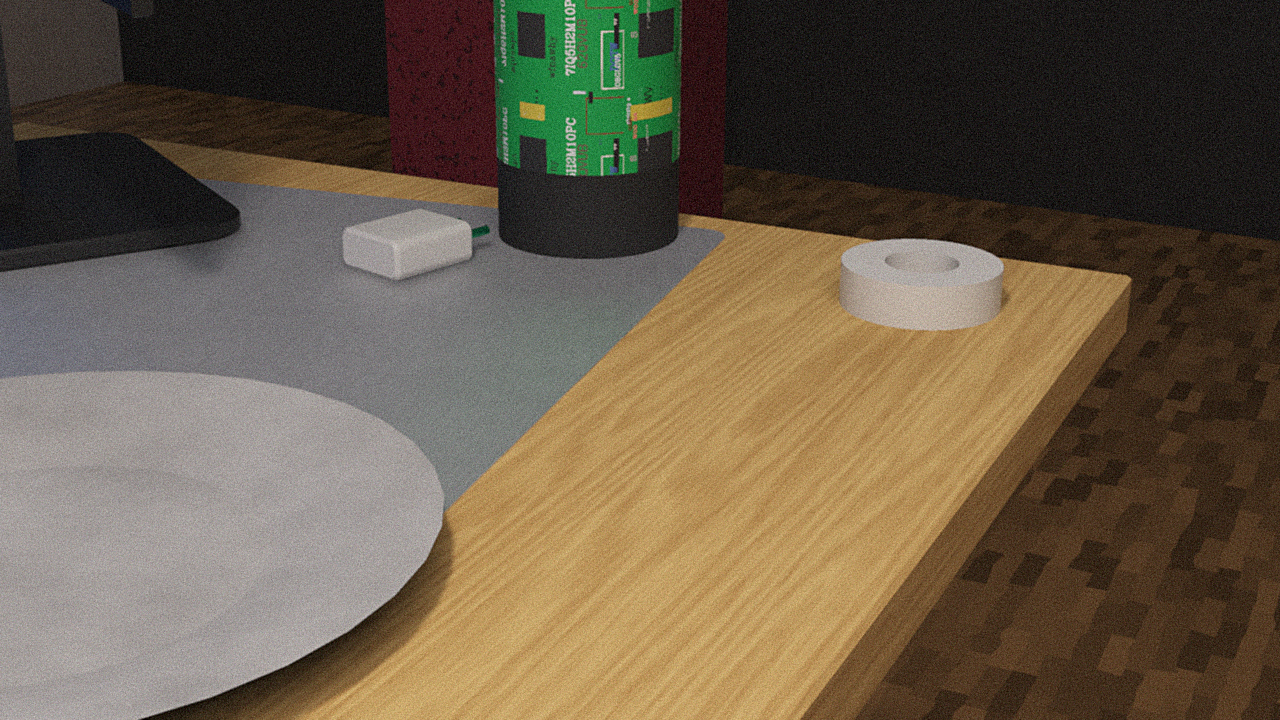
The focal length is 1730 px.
Input: Which is farther from the spot the photo was taken from, the plug near 409,243 or the spot at 1127,466?
Output: the spot at 1127,466
Input: Which is closer: the spot at 356,451, the spot at 669,302?
Output: the spot at 356,451
Input: How far is the spot at 312,155 from me, looking through this camera? (in centimetres)
Output: approx. 379.1 cm
Input: Please report the distance between the lens and the spot at 95,361. (in centimetres)
Output: approx. 67.7 cm
Input: Compute the depth of the spot at 318,138 in camera coordinates. (in centimetres)
Output: approx. 394.2 cm
Input: please estimate depth for the spot at 84,439
(in centimetres)
Output: approx. 58.4 cm
